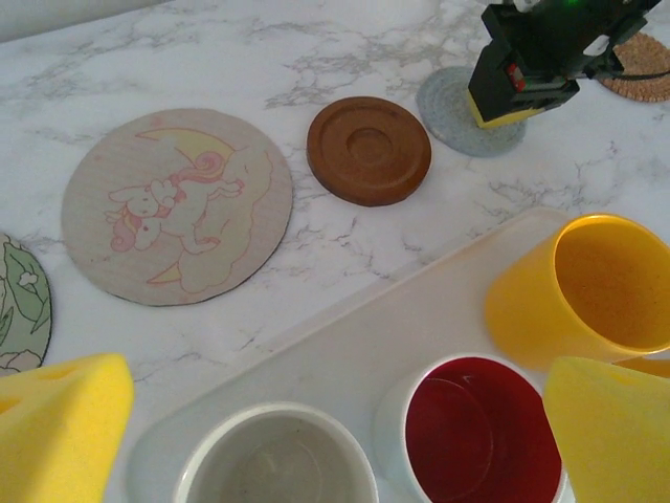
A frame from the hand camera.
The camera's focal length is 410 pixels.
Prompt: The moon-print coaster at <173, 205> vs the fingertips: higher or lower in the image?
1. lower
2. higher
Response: 2.

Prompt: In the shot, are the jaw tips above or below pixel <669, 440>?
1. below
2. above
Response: 2.

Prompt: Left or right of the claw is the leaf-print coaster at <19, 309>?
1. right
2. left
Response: 2.

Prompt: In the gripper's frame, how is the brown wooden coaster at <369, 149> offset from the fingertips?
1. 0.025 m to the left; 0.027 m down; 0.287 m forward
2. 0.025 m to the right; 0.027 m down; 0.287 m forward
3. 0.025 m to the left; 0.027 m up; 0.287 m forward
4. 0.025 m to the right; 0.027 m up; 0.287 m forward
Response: 2.

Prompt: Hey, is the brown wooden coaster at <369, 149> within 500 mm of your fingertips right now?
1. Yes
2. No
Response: 1.

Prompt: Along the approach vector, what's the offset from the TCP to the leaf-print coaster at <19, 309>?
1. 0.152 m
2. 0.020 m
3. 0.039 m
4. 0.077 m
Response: 1.

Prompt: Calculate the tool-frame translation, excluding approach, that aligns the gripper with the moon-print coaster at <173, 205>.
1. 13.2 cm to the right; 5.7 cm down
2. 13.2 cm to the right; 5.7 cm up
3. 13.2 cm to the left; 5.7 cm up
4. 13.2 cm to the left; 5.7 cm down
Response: 4.

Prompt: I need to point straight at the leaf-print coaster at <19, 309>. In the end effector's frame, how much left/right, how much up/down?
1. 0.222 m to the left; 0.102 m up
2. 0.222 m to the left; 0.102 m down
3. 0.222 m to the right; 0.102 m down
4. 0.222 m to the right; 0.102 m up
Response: 2.

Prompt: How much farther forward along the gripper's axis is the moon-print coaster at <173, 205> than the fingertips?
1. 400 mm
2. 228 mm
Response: 2.

